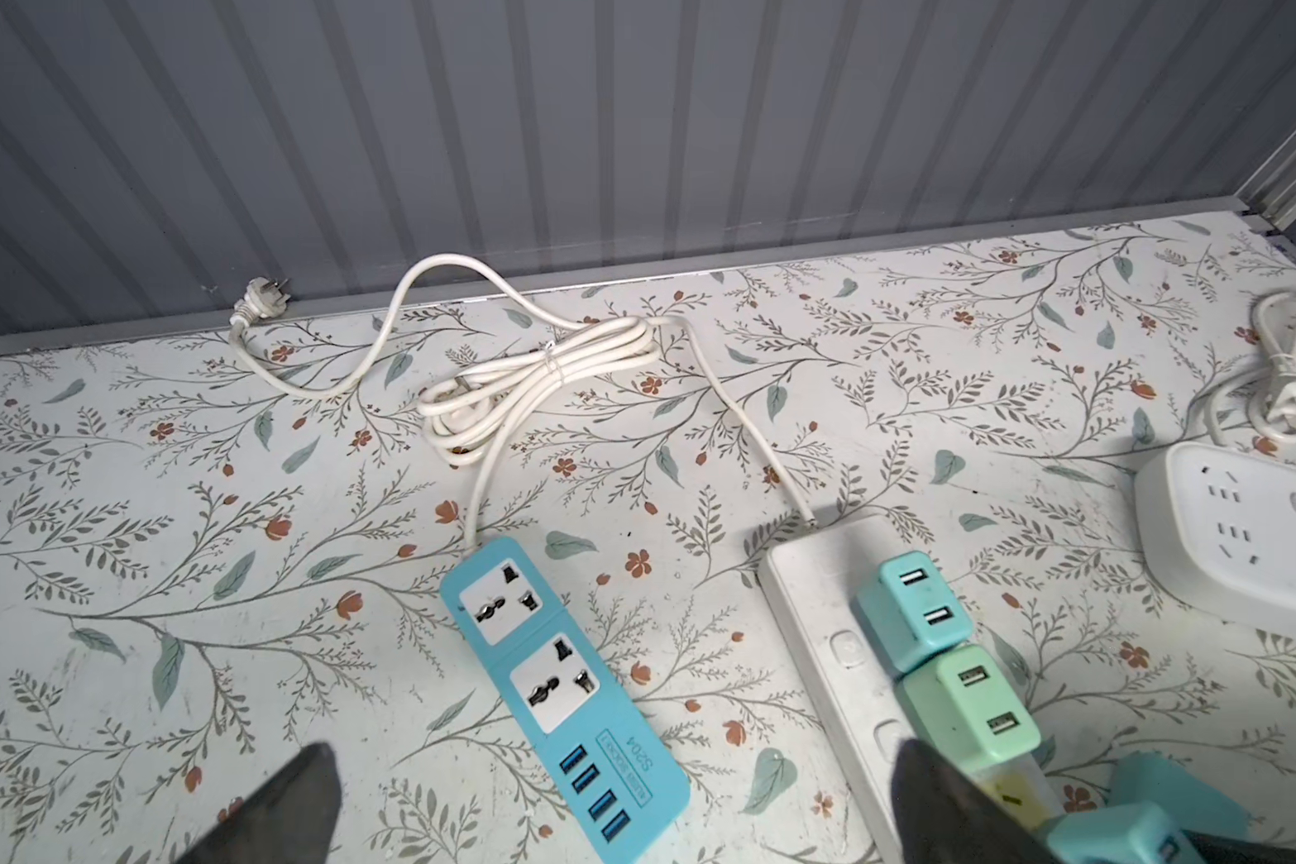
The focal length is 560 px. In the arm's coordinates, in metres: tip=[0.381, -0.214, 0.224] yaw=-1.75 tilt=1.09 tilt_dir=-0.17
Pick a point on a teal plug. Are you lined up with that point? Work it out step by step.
Teal plug: pixel (919, 622)
Spot straight below the gripper: (613, 844)
Gap right in the image ≈ 0.134 m
Gap up in the image ≈ 0.071 m
Image right, in the arm's axes = (cos(yaw), sin(yaw)) = (cos(-1.75), sin(-1.75)) = (-0.178, -0.984)
Image up, in the arm's axes = (-sin(yaw), cos(yaw)) = (0.984, -0.178)
Move = gap right × image right + gap up × image up = 0.134 × (-0.178, -0.984) + 0.071 × (0.984, -0.178) = (0.046, -0.144) m
Target = tip + move = (0.381, -0.214) + (0.046, -0.144) = (0.427, -0.358) m
Length of the move = √(0.046² + (-0.144)²) = 0.151 m
Lined up (within 0.02 m)? 0.151 ≥ 0.02, so no
